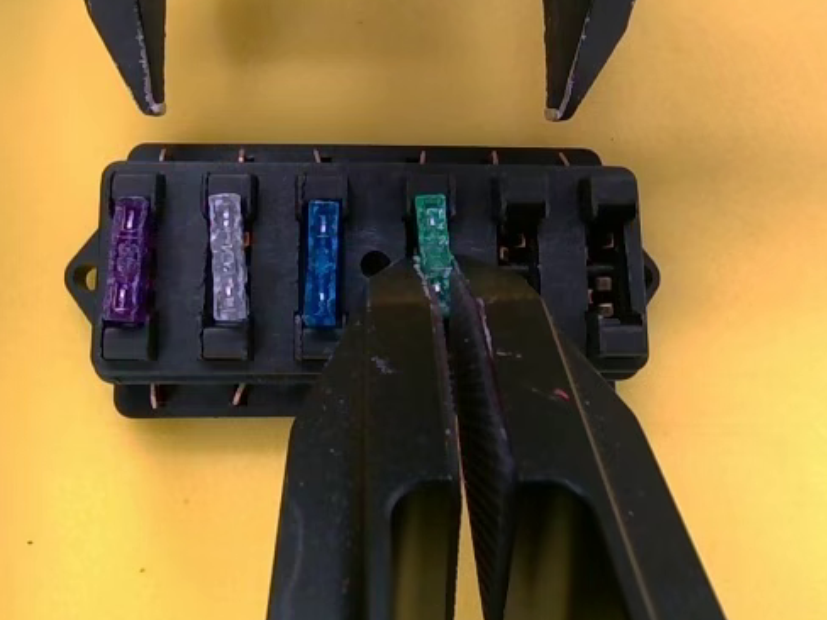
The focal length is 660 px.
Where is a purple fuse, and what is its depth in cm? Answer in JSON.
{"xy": [126, 305], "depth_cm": 10.6}
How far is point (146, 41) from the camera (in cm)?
10.7
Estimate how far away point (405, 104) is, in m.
0.138
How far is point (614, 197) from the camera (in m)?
0.112
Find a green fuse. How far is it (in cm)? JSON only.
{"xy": [434, 243], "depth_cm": 10.5}
